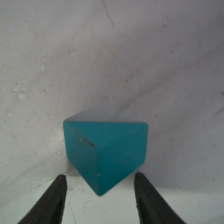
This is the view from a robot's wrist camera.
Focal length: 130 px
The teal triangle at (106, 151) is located 0.045 meters from the end effector's fingertips.
